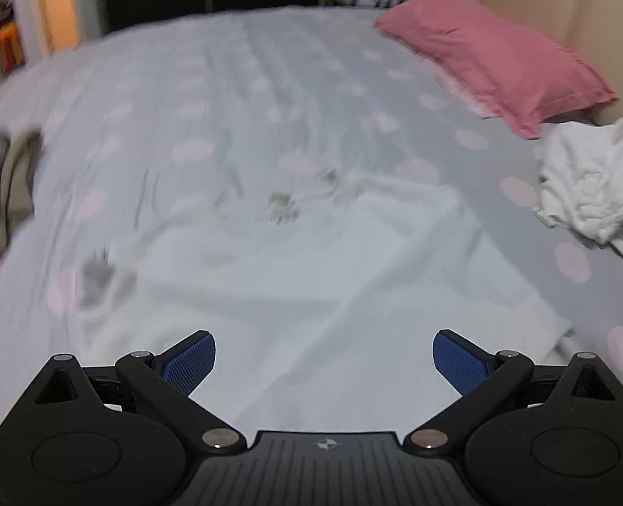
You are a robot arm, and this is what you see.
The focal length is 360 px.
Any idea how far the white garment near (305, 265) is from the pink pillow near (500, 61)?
Approximately 28.0in.
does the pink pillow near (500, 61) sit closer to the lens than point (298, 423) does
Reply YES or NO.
NO
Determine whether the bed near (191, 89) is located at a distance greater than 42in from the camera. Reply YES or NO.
NO
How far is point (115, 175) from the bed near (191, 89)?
Roughly 12.2in in a straight line.
